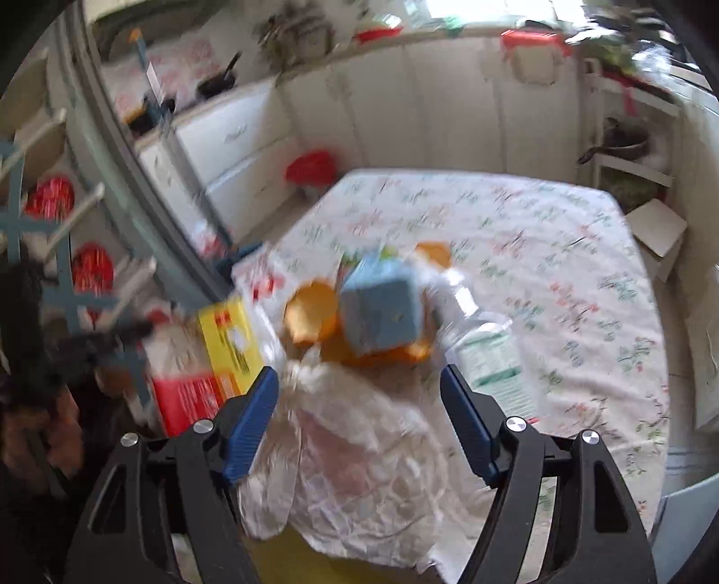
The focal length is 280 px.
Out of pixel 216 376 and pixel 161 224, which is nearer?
pixel 216 376

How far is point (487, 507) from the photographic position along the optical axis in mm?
120

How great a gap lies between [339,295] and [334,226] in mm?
246

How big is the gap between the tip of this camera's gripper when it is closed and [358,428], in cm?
6.8

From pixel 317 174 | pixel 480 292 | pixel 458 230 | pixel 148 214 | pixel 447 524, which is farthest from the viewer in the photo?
pixel 317 174

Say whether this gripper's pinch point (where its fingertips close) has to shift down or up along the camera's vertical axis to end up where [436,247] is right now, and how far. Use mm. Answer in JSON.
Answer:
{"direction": "up", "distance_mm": 93}

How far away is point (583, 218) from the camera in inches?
10.32

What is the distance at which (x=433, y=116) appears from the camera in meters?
1.004

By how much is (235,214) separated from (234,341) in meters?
1.204

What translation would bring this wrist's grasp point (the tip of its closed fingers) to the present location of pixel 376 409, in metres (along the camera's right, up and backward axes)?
(0.011, -0.040, -0.054)

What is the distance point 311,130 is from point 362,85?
43.5 cm

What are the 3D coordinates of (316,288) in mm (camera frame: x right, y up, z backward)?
(-43, 13, -270)

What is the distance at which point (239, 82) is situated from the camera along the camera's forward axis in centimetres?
134.1

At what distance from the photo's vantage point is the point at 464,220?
0.322 metres

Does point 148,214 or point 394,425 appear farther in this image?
point 148,214

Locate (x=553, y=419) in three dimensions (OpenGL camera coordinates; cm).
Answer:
(13.4, -8.2, -14.3)

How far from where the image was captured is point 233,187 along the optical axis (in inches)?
45.12

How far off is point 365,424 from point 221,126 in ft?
4.498

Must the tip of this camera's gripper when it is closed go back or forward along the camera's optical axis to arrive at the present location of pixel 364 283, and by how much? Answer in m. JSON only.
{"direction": "forward", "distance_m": 0.026}

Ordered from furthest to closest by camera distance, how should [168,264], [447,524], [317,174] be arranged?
1. [317,174]
2. [168,264]
3. [447,524]

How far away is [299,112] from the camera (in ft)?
4.150

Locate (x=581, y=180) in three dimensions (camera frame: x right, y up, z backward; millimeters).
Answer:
(967, 525, -826)

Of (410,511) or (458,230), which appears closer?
(410,511)

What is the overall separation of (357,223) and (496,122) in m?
1.000

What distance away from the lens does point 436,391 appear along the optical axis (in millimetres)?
191

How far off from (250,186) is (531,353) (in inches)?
54.86

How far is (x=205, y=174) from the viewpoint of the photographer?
1006 mm
